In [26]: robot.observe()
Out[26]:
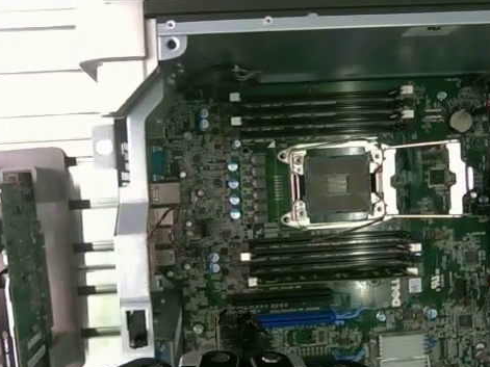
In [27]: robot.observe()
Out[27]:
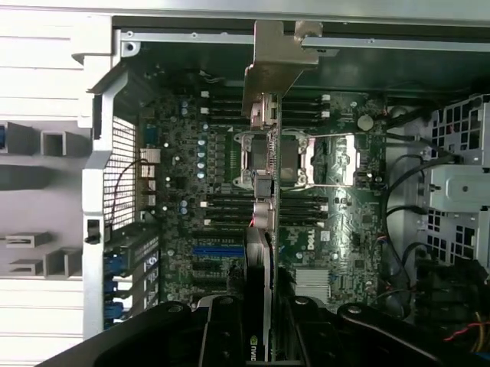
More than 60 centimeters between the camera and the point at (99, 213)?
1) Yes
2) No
2) No
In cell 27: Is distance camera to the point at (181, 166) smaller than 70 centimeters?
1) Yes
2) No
1) Yes
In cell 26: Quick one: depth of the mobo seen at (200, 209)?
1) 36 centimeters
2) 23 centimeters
1) 36 centimeters
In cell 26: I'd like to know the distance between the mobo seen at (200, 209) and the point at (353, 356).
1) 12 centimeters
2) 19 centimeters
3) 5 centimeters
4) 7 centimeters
2) 19 centimeters
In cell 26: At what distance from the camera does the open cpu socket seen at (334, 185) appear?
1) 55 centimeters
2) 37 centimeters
2) 37 centimeters
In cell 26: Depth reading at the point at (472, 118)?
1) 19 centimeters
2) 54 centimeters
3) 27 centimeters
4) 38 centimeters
4) 38 centimeters
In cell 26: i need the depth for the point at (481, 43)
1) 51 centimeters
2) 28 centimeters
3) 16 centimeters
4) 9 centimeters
2) 28 centimeters
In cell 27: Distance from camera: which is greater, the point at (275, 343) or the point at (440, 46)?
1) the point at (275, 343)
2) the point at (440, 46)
2) the point at (440, 46)
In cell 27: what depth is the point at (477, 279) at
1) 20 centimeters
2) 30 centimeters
2) 30 centimeters
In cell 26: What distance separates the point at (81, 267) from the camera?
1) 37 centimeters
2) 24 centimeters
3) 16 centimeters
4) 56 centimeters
1) 37 centimeters
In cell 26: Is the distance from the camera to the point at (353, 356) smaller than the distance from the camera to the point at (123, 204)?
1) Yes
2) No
2) No
